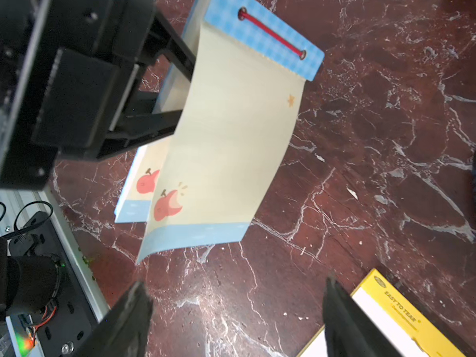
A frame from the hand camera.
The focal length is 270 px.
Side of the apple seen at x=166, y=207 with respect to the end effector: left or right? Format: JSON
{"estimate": "left"}
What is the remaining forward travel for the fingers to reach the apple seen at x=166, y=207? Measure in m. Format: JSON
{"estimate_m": 0.073}
